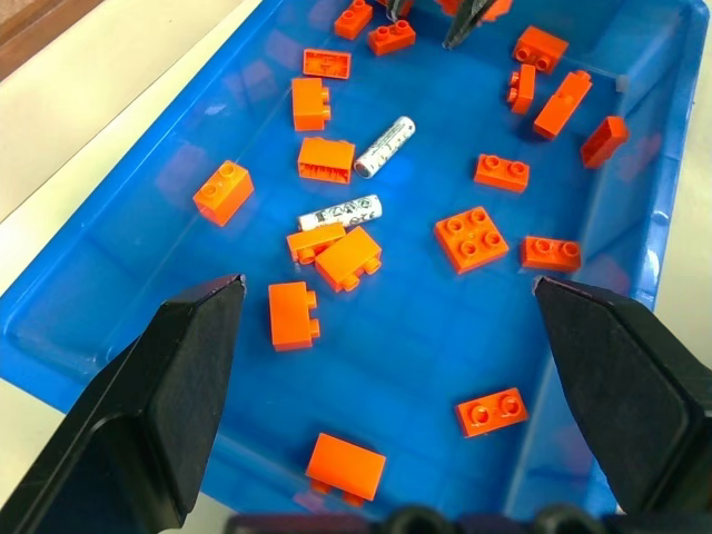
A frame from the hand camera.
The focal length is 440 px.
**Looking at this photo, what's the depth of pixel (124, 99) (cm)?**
27.6

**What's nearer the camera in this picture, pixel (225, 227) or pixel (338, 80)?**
pixel (225, 227)

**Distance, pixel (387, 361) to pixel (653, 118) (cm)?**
19.3

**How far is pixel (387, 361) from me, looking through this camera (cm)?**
21.3

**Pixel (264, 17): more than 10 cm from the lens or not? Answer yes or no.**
yes

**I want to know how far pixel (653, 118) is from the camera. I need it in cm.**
23.3

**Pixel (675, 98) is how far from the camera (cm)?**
22.4

